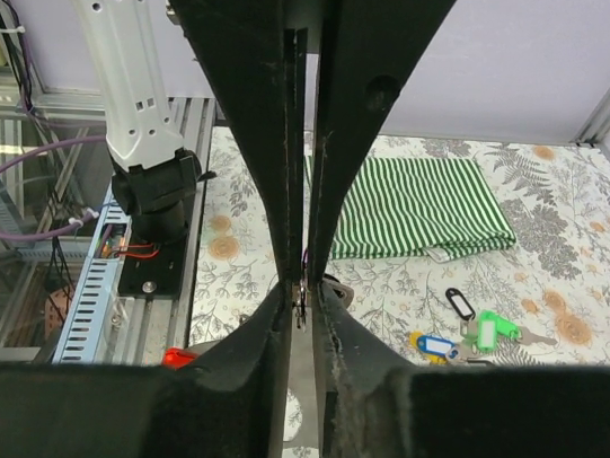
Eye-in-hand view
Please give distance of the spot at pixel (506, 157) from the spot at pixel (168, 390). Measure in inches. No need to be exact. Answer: Estimated: 32in.
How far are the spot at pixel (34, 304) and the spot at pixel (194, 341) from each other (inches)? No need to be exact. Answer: Roughly 28in.
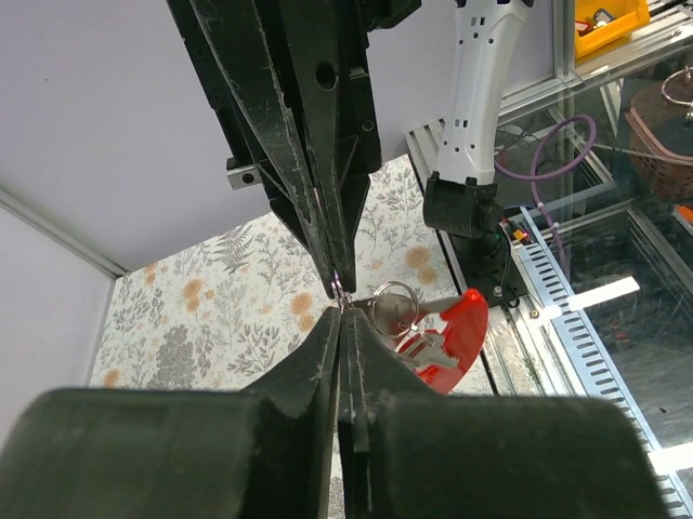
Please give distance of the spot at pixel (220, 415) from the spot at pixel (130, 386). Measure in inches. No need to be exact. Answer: Estimated: 33in.
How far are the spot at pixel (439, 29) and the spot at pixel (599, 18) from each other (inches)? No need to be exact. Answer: Roughly 13in.
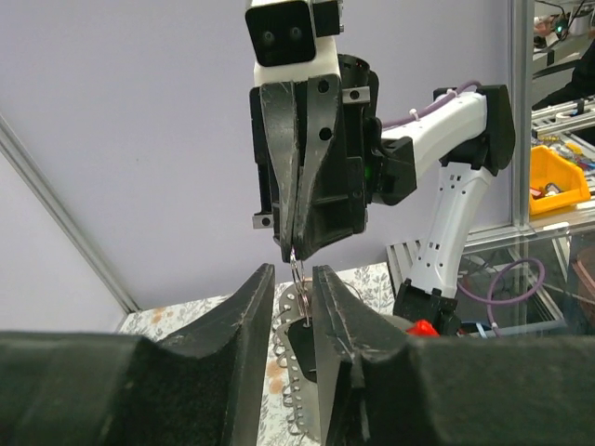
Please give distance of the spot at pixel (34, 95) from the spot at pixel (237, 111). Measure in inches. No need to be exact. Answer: Estimated: 16in.
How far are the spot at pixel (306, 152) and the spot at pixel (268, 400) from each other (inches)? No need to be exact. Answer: Roughly 22in.
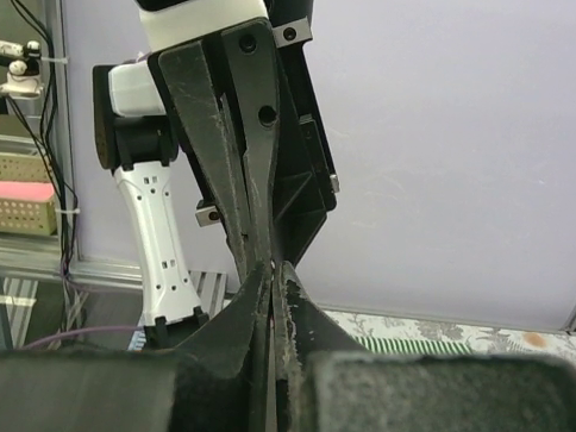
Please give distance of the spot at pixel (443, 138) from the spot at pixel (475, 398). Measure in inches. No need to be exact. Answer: Estimated: 32in.
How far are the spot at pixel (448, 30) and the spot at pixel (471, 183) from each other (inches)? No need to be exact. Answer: Roughly 10in.
